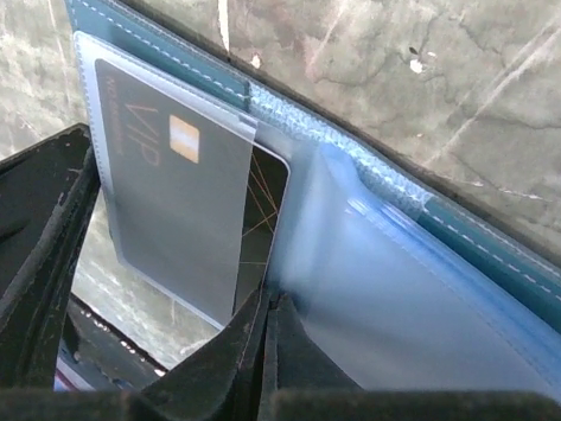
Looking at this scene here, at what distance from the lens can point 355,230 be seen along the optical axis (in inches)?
4.33

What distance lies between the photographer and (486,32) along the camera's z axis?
3.01 inches

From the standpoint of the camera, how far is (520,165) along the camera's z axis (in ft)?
0.277

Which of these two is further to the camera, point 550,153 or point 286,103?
point 286,103

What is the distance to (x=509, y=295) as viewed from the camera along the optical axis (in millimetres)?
95

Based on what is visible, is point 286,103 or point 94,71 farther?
point 94,71

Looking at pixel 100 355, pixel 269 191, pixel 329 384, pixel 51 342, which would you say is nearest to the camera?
pixel 329 384

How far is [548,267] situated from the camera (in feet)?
0.291

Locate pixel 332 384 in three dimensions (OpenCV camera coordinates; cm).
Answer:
(0.8, 2.7, 7.8)

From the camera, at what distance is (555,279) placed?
0.288ft

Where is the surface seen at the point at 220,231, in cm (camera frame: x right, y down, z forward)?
(-1.6, 0.6, 13.9)

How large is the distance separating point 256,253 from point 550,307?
0.232ft

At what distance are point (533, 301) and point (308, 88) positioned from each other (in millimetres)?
59

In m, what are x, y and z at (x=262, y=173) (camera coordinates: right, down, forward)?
(-0.004, -0.008, 0.117)

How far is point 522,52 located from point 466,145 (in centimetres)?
1.8

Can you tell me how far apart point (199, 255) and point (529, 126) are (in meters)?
0.100

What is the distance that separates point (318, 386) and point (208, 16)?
0.258 feet

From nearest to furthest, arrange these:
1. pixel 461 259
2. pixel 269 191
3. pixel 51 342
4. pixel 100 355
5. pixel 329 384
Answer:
pixel 329 384
pixel 461 259
pixel 269 191
pixel 51 342
pixel 100 355

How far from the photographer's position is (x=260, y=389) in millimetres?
79

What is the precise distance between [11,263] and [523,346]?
132mm

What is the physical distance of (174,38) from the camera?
4.56 inches

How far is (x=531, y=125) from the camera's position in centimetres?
8.0

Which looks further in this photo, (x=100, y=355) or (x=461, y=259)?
(x=100, y=355)
